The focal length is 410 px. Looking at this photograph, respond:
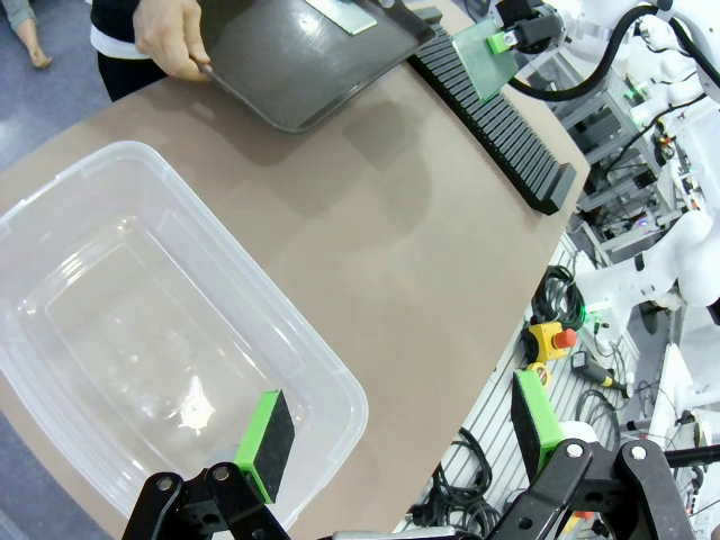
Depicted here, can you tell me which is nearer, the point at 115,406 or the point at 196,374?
the point at 115,406

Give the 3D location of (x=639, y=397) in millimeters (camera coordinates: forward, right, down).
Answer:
(2207, 1881, 819)

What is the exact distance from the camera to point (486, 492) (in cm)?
62.7

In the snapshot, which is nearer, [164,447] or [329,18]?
[164,447]

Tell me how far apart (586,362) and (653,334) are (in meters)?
2.81

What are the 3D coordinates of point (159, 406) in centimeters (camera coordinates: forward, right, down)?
(34.1, -19.0, 12.4)

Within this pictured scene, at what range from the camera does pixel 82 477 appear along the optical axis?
279 millimetres

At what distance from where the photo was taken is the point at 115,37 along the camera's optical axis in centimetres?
39.4

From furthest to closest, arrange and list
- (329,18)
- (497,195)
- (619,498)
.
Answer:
(497,195), (329,18), (619,498)

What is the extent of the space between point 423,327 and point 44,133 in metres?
1.53

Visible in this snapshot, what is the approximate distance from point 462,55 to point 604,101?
85.38 inches

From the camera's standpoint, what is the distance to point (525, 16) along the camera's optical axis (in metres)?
0.44

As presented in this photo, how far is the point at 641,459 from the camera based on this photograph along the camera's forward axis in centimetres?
8.2

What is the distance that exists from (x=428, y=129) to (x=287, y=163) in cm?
27.9

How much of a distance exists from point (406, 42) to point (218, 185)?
0.42 m

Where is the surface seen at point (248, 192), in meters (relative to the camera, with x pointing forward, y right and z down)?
(0.457, -0.130, -0.097)

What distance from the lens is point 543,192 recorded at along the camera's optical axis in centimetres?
73.5

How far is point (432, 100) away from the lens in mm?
688

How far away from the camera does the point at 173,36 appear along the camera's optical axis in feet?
1.15

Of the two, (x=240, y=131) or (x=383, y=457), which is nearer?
(x=383, y=457)

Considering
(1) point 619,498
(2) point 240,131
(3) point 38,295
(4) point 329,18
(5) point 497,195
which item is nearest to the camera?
(1) point 619,498

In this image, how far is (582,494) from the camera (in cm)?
8.9

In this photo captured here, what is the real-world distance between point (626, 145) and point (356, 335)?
2392 mm
